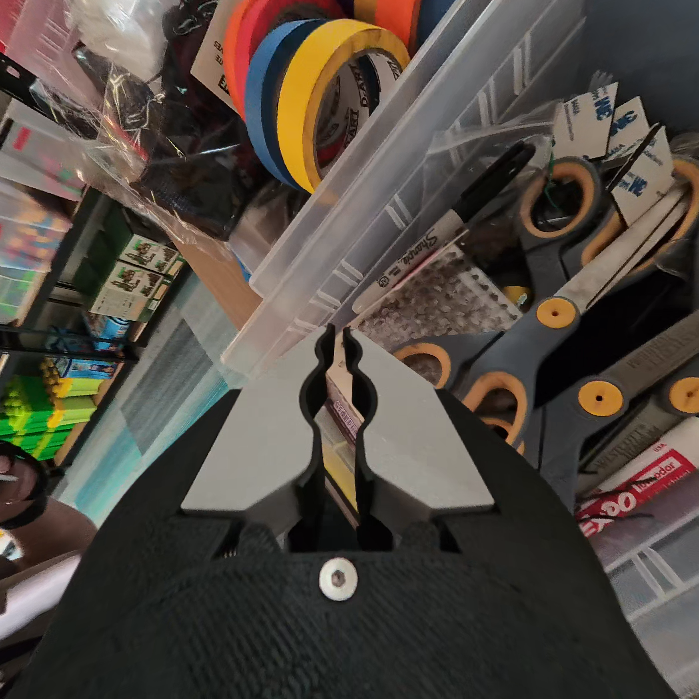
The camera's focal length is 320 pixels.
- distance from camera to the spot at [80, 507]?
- 246.8 centimetres
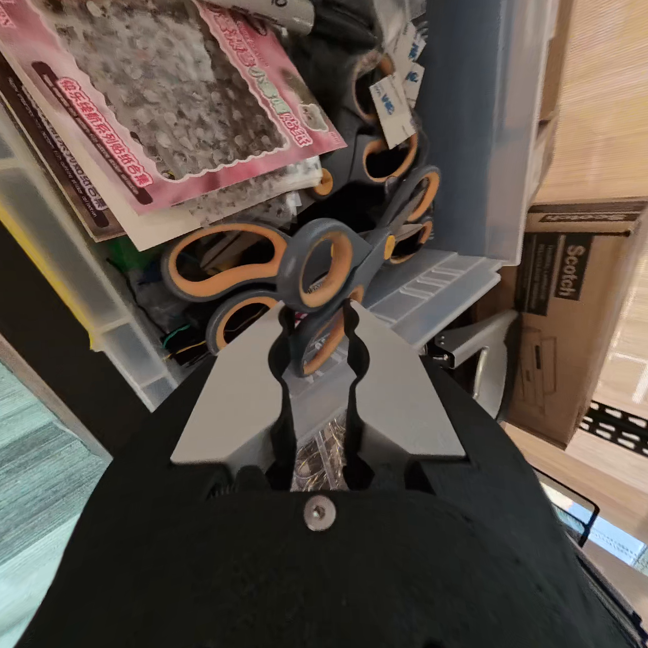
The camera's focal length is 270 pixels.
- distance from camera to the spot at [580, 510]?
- 65.1 centimetres
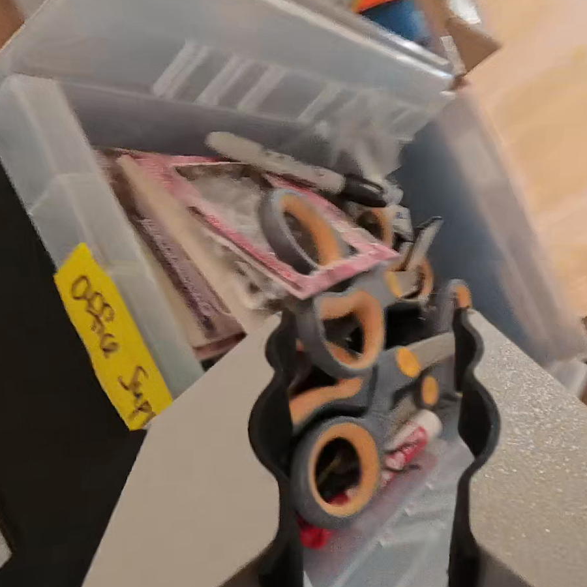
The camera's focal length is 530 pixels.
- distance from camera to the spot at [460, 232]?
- 38.7 centimetres
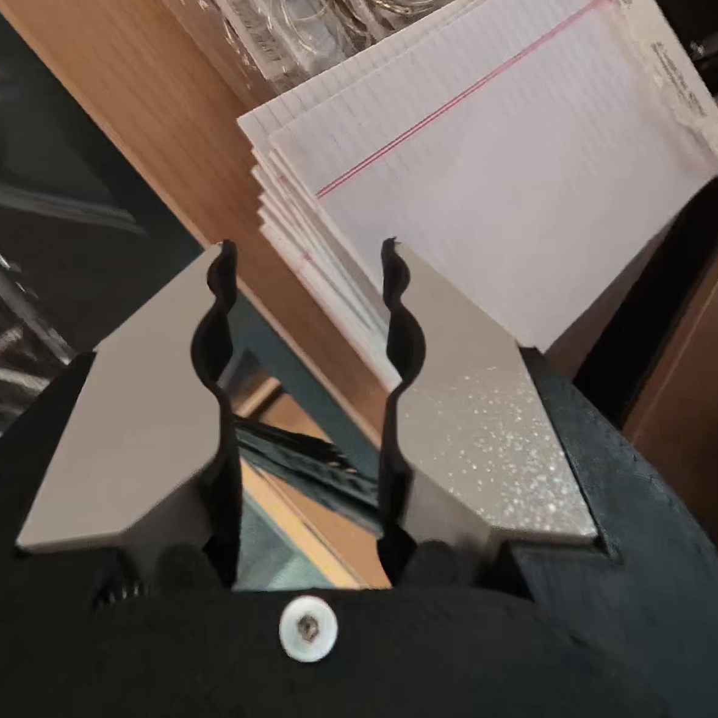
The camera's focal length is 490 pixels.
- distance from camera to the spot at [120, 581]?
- 6.6 centimetres
